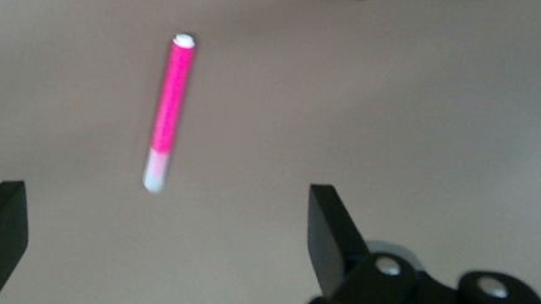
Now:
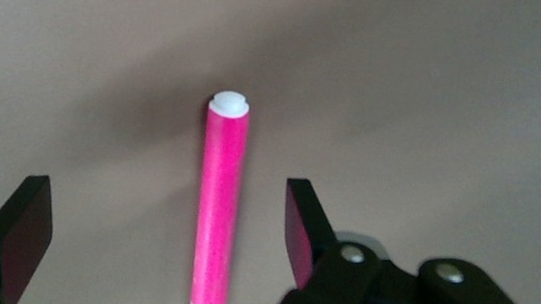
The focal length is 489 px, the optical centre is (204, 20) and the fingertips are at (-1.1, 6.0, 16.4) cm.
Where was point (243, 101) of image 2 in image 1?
[192, 39]
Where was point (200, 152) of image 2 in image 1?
[165, 64]
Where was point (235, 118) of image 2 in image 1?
[187, 48]
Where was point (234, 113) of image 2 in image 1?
[186, 45]
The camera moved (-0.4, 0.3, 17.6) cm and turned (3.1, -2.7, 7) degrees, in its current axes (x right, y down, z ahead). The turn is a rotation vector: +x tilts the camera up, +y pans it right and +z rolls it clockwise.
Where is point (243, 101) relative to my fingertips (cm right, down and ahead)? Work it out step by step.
Match in image 1: (192, 39)
Lens distortion: small
Without the rotation = (192, 39) rotated by (-3.1, 2.7, -7) degrees = (219, 65)
Disparity in y = 65 − 101 = -36 px
Pixels from centre = 65 − 20 = 45 px
Depth = (focal length × move down − pixels from centre × move ahead) ÷ disparity = (489 × 0.3 − 45 × 17.6) ÷ (-36) = (146.7 − 792) ÷ (-36) = -645.3 ÷ (-36) = 17.9 cm
Right of the camera = (x − centre x) × depth ÷ focal length = (243 − 204) × 17.9 ÷ 489 = 1.4 cm
Down from the camera = (y − centre y) × depth ÷ focal length = (101 − 20) × 17.9 ÷ 489 = 3.0 cm
Offset = (right, down, depth) − fingertips = (1.4, 3.0, 17.9) − (-1.1, 6.0, 16.4) = (2.5, -3.0, 1.5) cm
Between the fingers? no
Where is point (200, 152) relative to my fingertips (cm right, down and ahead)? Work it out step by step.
Match in image 1: (165, 64)
Lens distortion: small
Without the rotation = (165, 64) rotated by (-3.1, 2.7, -7) degrees = (195, 94)
Disparity in y = 94 − 152 = -58 px
Pixels from centre = 94 − 20 = 74 px
Depth = (focal length × move down − pixels from centre × move ahead) ÷ disparity = (489 × 0.3 − 74 × 17.6) ÷ (-58) = (146.7 − 1302.4) ÷ (-58) = -1155.7 ÷ (-58) = 19.9 cm
Right of the camera = (x − centre x) × depth ÷ focal length = (200 − 204) × 19.9 ÷ 489 = -0.2 cm
Down from the camera = (y − centre y) × depth ÷ focal length = (152 − 20) × 19.9 ÷ 489 = 5.4 cm
Offset = (right, down, depth) − fingertips = (-0.2, 5.4, 19.9) − (-1.1, 6.0, 16.4) = (0.9, -0.6, 3.5) cm
Between the fingers? no
